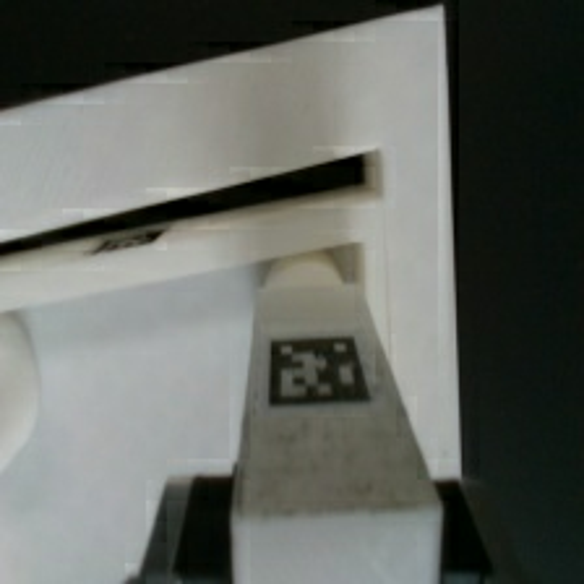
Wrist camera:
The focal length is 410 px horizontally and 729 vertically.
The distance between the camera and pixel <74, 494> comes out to 15.5 centimeters.
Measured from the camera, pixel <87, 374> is 14.9 centimeters away.
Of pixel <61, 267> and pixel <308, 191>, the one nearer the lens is pixel <61, 267>.
